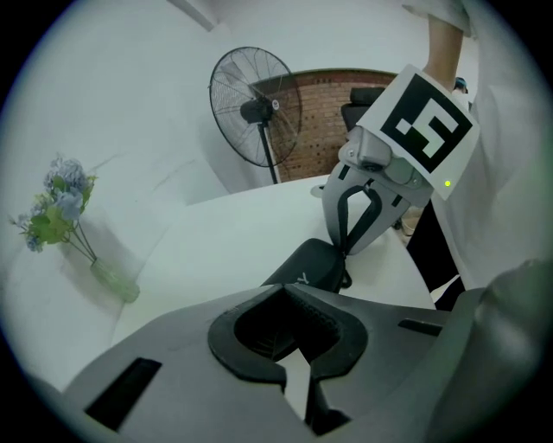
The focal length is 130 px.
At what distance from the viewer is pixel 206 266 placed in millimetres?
228

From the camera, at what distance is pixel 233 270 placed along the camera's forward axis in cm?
21.1

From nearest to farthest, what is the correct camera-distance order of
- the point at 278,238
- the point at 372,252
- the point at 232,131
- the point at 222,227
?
1. the point at 372,252
2. the point at 278,238
3. the point at 222,227
4. the point at 232,131

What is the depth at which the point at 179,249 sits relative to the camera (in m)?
0.28

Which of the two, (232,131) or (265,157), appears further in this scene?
(265,157)

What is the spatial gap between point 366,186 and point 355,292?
12.9cm

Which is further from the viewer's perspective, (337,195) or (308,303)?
(337,195)

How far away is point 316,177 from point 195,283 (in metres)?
0.41

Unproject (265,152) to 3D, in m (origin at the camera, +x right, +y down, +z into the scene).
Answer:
(-0.106, -0.513, 0.914)

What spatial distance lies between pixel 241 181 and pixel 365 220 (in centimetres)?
101.8

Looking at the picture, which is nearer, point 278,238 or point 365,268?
point 365,268

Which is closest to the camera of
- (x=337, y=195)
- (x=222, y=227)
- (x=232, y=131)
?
(x=337, y=195)

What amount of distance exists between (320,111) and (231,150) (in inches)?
48.38

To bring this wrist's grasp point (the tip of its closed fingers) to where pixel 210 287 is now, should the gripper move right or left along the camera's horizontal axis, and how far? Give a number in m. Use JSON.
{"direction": "left", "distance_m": 0.125}

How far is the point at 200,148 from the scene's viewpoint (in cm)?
56.7

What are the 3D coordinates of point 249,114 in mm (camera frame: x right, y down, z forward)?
(-199, -693, 703)

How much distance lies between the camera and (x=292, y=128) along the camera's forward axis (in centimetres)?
86.8

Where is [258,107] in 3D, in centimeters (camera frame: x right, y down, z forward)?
(-12.7, -68.6, 64.1)

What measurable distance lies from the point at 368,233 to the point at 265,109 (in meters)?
0.88

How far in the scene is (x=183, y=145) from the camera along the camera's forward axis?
0.46 m

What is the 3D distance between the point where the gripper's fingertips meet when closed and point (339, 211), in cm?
9.6

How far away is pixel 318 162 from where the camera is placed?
1.65m

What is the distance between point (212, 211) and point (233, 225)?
13.0cm

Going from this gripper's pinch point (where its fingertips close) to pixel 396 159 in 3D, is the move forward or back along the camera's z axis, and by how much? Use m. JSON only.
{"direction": "back", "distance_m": 0.025}

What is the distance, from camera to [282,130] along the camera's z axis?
2.829ft

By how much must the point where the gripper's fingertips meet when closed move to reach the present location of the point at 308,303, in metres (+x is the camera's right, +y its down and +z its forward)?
(0.010, -0.003, -0.038)

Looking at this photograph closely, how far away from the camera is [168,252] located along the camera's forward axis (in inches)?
11.10
